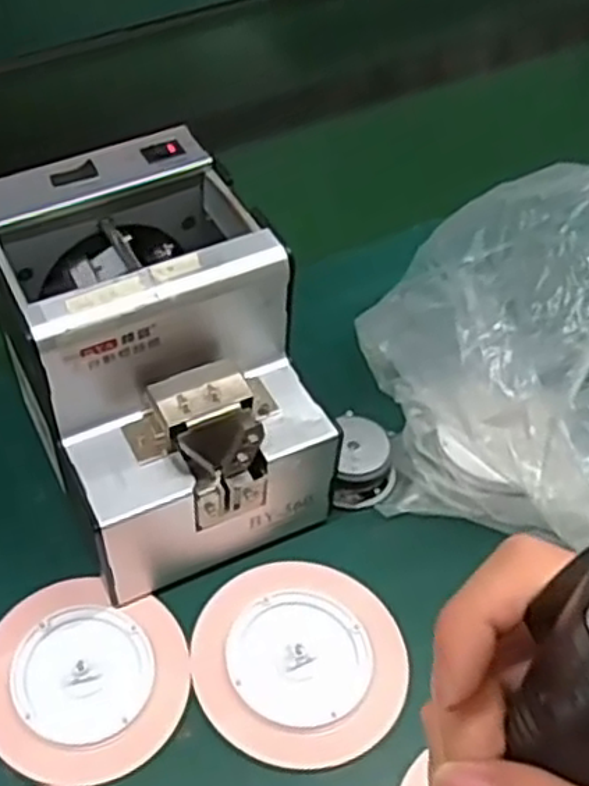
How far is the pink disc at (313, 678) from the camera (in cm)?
41.1
